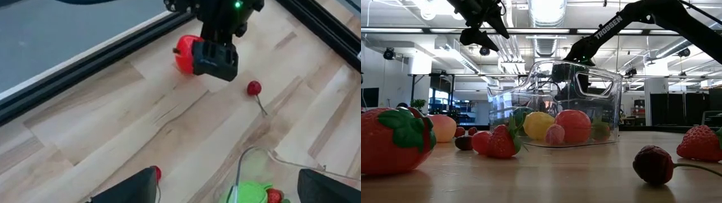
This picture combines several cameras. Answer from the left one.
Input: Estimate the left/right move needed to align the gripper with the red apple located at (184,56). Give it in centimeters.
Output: left by 4.3 centimeters
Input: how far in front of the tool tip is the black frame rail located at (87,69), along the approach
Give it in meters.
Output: around 0.291 meters
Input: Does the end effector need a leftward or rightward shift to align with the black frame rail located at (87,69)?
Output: left
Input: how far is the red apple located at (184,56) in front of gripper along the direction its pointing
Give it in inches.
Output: around 13.3 inches
